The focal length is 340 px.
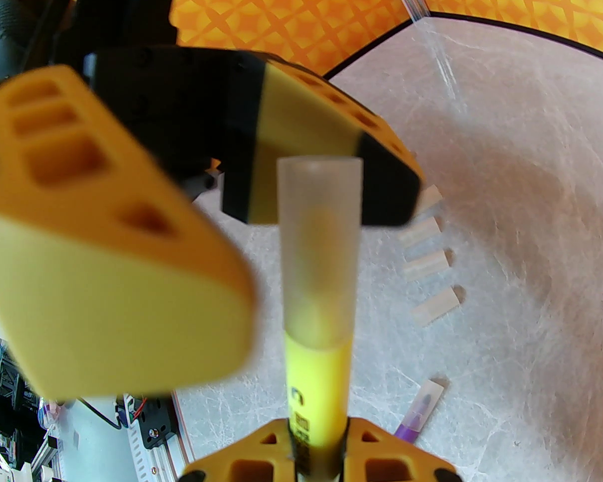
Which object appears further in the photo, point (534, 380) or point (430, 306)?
point (430, 306)

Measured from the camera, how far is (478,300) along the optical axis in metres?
0.219

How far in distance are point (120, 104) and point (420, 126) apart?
34.4 centimetres

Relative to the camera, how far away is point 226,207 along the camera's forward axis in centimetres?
12.6

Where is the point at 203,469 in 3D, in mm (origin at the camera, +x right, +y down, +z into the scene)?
(-23, 52, 60)

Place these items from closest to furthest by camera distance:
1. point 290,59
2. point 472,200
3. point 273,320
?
1. point 472,200
2. point 273,320
3. point 290,59

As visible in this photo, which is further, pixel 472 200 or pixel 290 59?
pixel 290 59

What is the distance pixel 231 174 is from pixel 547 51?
0.476 meters

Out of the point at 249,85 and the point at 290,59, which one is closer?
the point at 249,85

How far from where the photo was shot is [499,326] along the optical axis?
0.199m

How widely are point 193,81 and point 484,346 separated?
22.9 centimetres

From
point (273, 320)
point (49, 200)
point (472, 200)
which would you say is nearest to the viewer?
point (49, 200)

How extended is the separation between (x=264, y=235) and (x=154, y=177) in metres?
0.363

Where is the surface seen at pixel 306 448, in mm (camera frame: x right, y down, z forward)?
(1, 51, 70)

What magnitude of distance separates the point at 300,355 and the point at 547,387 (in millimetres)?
198

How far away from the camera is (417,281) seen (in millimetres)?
257

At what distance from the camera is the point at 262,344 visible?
309 millimetres

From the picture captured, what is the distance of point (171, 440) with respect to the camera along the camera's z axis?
0.999ft

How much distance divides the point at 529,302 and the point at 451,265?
0.072m

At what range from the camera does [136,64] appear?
3.07 inches

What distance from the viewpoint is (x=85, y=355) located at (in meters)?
0.029

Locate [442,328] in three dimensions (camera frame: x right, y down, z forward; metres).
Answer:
(0.103, 0.063, 0.224)

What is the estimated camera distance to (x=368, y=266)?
0.956 feet
